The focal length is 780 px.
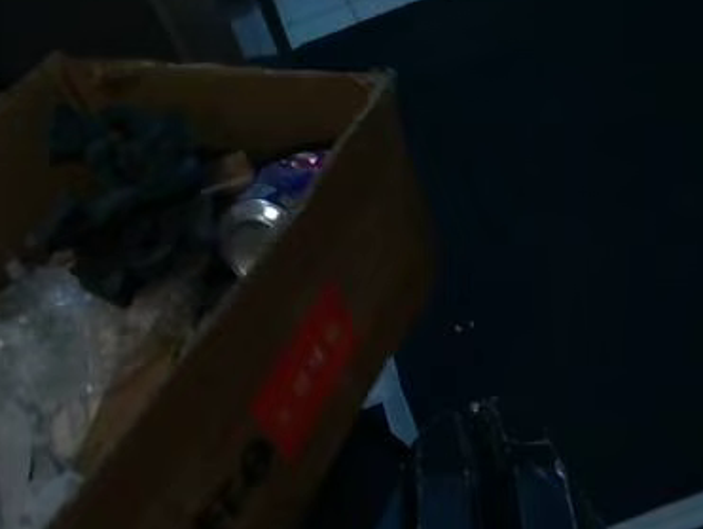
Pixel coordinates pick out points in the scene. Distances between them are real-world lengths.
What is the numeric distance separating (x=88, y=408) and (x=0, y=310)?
96mm

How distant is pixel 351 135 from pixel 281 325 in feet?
0.388

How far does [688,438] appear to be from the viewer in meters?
0.825

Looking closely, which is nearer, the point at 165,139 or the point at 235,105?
the point at 165,139

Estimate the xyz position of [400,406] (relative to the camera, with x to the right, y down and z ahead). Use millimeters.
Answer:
(62, 180, 970)

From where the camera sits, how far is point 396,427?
95.2cm

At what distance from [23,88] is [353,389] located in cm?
35.3

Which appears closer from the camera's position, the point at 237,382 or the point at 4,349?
the point at 237,382

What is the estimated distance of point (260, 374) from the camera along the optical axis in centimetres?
42.3

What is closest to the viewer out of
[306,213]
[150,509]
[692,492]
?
[150,509]

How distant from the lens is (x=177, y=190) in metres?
0.482

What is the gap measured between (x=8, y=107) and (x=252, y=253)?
279mm

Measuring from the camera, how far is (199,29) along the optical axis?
0.794 m

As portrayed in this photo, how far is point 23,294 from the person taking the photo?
54.0 cm

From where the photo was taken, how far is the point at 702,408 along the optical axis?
84.2cm

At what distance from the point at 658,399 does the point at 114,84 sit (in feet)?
2.157

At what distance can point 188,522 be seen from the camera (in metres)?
0.391

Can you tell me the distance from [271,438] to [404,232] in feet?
0.575

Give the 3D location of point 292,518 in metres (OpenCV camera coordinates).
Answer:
(-0.037, 0.160, 0.481)

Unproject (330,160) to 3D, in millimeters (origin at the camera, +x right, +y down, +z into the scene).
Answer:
(-11, -58, 450)

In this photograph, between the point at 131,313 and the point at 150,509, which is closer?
the point at 150,509

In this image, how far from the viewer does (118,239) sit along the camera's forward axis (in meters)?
0.478

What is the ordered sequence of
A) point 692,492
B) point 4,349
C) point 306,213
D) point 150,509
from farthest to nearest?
point 692,492
point 4,349
point 306,213
point 150,509
